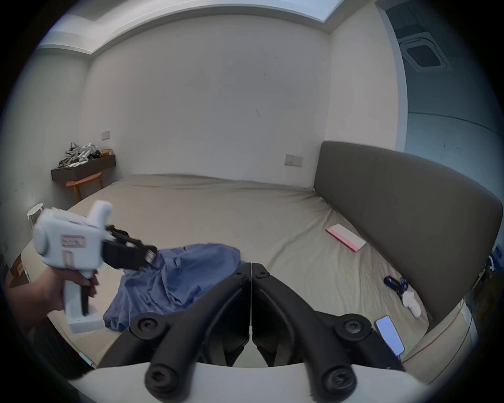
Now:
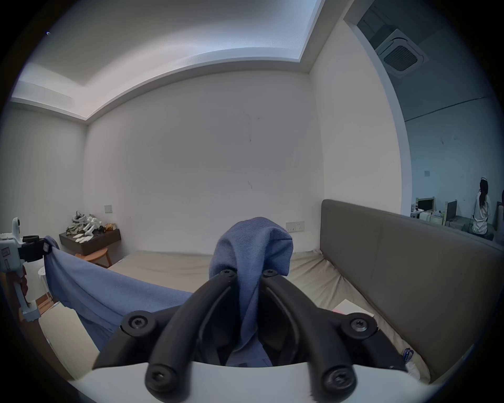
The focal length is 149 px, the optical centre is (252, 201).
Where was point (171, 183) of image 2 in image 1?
[178, 104]
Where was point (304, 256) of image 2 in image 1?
[298, 190]
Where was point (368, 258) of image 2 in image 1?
[362, 188]
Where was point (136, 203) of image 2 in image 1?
[137, 126]
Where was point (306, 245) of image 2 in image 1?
[301, 181]
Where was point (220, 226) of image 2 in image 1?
[222, 148]
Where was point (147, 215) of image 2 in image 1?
[147, 136]
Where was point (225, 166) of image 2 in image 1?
[236, 93]
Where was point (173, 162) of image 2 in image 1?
[184, 85]
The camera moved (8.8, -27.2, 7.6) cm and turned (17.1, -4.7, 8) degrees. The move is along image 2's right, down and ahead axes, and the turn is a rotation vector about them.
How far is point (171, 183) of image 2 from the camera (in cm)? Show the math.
In image 1: (178, 104)
Lens distortion: too large to triangulate
Depth by eye: about 128.1 cm
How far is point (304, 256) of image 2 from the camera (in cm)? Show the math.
In image 1: (298, 190)
Lens distortion: too large to triangulate
Depth by eye: about 123.1 cm
